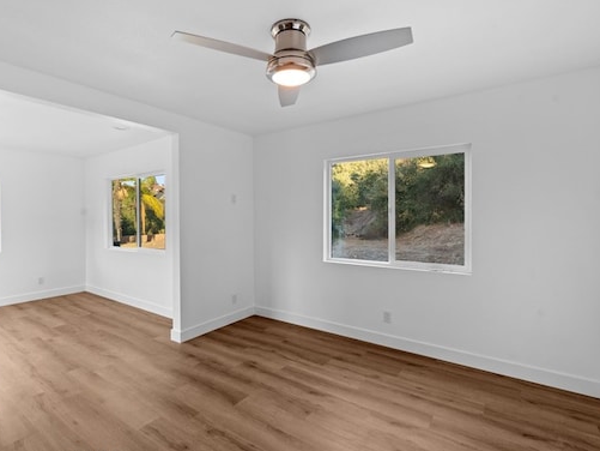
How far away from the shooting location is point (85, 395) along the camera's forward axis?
2.44 m

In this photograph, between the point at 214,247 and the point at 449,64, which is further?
the point at 214,247

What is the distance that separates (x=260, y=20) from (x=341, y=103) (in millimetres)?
1522

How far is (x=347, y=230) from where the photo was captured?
3765 millimetres

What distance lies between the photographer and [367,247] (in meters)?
3.62

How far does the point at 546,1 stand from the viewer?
162 centimetres

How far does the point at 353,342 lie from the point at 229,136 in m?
2.88

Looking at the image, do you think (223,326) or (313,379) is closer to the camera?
(313,379)

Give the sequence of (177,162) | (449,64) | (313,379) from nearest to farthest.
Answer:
(449,64)
(313,379)
(177,162)

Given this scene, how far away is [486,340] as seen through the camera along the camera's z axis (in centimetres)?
289

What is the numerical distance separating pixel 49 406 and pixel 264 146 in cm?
335

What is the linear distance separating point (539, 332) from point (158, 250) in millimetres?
4503

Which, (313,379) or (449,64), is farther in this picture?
(313,379)

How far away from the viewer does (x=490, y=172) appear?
2.83 metres

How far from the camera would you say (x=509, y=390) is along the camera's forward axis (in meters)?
2.59

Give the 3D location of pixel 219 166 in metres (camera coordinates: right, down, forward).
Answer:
(-1.01, -0.75, 3.92)

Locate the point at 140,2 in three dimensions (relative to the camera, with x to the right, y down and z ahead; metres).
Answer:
(-0.81, -1.12, 1.55)

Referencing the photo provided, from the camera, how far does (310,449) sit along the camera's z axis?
194cm

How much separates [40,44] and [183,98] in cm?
113

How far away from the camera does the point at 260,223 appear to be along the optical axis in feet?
14.3

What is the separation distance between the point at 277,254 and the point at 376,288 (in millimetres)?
1377

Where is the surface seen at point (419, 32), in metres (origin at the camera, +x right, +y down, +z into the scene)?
(0.71, -1.15, 1.88)

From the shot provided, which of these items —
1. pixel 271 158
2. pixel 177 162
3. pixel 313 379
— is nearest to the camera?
pixel 313 379
